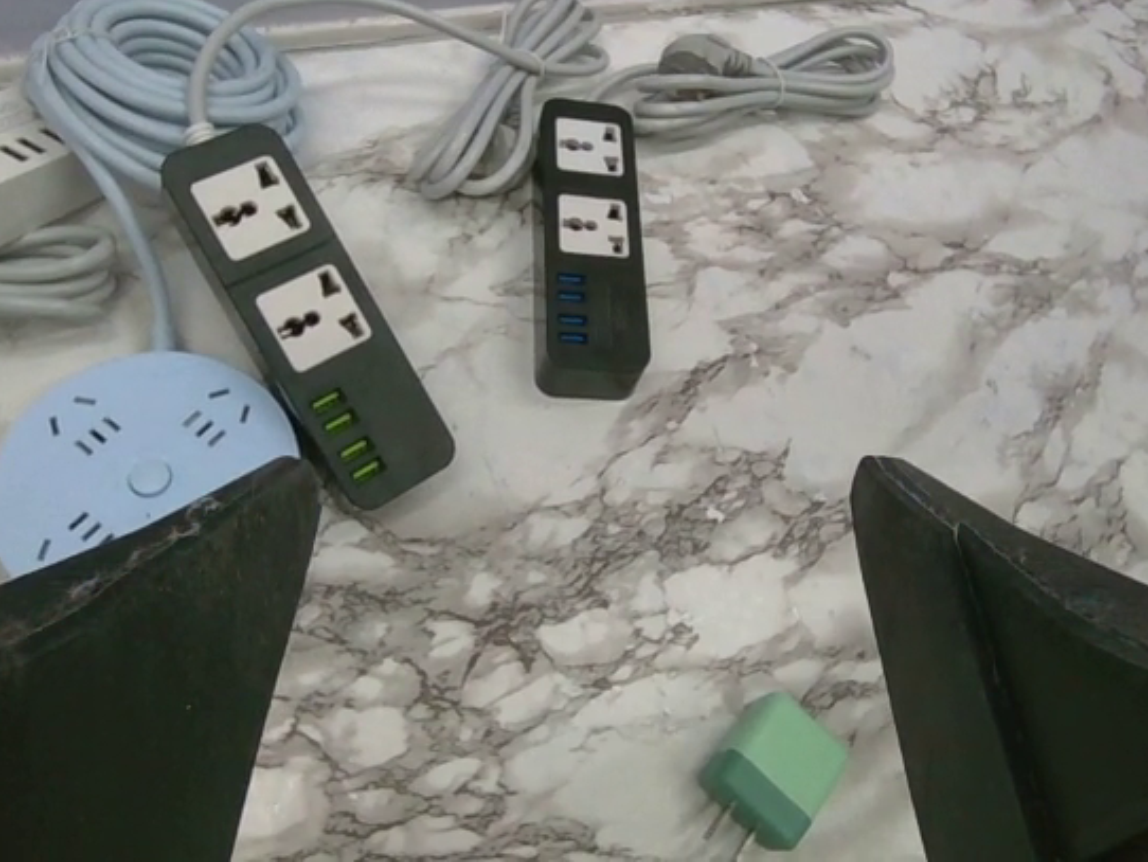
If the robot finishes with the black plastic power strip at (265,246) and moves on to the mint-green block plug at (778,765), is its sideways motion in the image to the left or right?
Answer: right
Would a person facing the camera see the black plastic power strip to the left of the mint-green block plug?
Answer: no
